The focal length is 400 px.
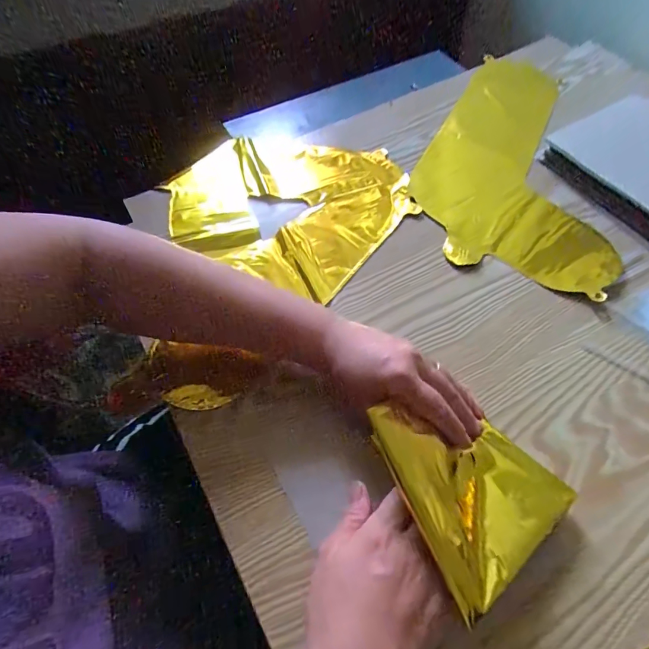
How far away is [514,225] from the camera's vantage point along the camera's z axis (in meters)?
0.463

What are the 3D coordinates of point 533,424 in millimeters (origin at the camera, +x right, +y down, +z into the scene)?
(179, 86, 345)

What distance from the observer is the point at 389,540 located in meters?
0.252

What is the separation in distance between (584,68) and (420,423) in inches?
26.26

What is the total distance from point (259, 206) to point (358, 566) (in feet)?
1.242

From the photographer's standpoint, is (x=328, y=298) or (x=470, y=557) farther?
(x=328, y=298)

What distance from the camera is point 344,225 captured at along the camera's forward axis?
473 mm

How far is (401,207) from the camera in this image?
475 mm

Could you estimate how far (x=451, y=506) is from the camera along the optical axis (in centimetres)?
27.2

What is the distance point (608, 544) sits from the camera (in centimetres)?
29.6

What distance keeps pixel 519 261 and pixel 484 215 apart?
0.073 m

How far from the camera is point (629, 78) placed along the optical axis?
2.139 feet

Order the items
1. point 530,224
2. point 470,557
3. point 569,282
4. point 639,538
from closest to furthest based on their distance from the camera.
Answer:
point 470,557, point 639,538, point 569,282, point 530,224

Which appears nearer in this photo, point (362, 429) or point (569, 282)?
point (362, 429)

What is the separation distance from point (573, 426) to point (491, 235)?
217mm

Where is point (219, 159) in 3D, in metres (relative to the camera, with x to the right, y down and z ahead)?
(-0.133, -0.210, 0.513)

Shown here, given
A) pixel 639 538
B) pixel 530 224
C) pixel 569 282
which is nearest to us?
pixel 639 538

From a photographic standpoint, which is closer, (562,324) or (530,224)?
(562,324)

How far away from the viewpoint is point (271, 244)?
17.53 inches

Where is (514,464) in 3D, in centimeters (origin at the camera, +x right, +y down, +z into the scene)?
(14.8, 10.9, 31.5)

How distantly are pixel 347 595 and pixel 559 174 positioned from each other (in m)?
0.523

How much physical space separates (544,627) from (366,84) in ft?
2.438

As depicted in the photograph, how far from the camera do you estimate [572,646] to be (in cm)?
26.6
